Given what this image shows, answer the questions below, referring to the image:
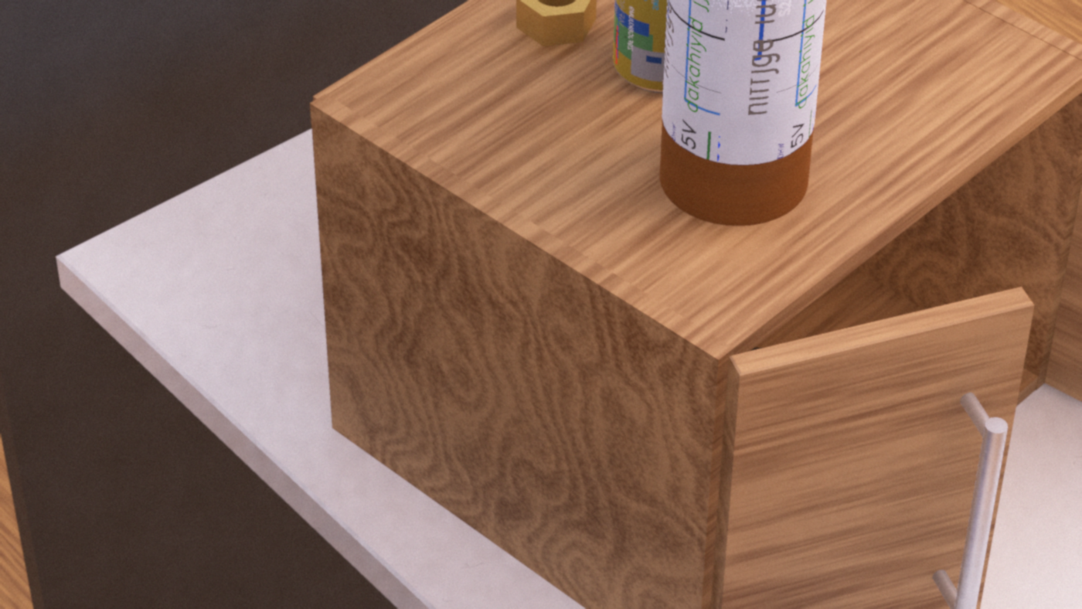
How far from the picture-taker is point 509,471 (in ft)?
4.754

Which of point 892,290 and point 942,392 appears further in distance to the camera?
point 892,290

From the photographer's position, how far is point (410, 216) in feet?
4.554

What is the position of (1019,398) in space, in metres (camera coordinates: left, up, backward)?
(-0.284, -0.056, -1.580)

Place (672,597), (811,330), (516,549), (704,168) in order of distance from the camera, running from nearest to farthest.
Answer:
(704,168) < (672,597) < (516,549) < (811,330)

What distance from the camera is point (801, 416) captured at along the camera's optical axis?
129.0 centimetres

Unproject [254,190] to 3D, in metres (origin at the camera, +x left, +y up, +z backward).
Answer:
(0.185, 0.074, -1.725)

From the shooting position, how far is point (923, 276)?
5.293 feet

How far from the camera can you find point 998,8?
146.6 cm

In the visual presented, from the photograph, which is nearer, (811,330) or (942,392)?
(942,392)

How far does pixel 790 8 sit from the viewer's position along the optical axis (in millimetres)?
1246

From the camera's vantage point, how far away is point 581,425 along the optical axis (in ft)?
4.509

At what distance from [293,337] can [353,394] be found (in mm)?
110

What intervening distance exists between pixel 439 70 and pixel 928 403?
320 mm

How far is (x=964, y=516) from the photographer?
1.385 metres

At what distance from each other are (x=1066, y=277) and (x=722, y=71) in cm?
35.6

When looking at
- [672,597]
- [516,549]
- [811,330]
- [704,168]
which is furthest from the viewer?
[811,330]

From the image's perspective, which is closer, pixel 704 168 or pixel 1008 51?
pixel 704 168

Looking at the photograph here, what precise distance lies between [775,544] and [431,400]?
226 mm

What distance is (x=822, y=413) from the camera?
129.3 centimetres

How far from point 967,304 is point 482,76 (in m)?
0.297

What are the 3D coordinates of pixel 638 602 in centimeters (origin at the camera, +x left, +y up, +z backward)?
(-5.2, -15.9, -142.3)

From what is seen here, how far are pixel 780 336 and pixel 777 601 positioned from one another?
26.7 centimetres
